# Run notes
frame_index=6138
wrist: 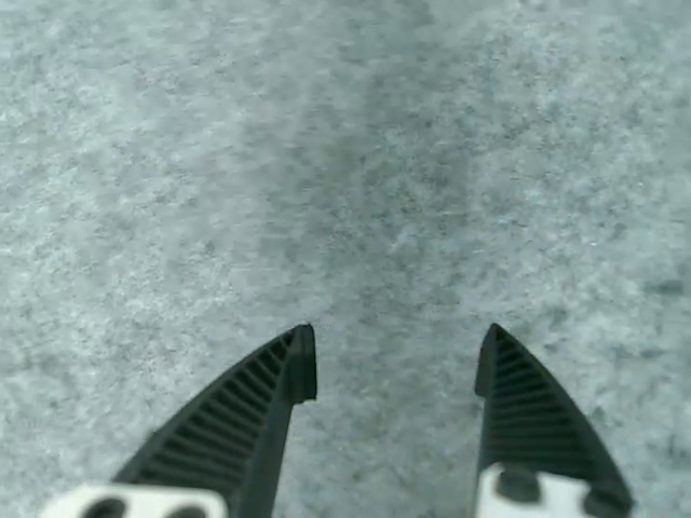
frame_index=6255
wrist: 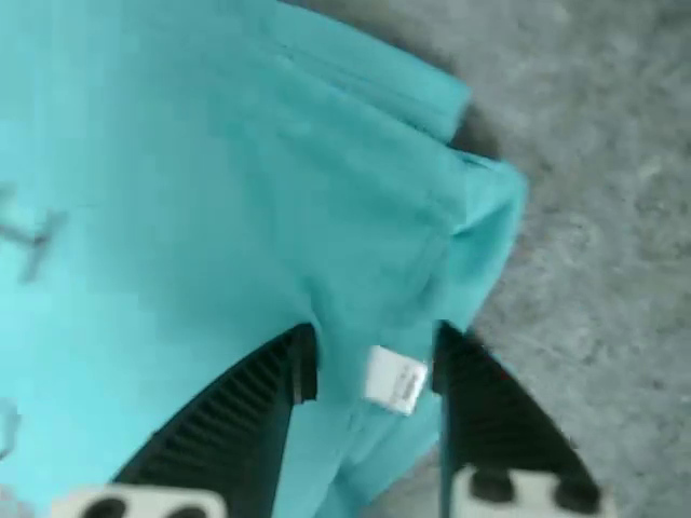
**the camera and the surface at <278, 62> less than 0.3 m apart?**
Yes.

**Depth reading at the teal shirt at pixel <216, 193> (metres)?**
0.129 m.

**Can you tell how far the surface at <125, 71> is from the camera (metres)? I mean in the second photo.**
0.123 m.

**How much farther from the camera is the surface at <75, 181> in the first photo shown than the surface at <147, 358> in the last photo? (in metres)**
0.032 m.

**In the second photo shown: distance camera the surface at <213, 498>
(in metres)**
0.074 m.

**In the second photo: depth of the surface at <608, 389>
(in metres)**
0.169 m.

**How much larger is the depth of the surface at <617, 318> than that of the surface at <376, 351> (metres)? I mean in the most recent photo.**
0.030 m.

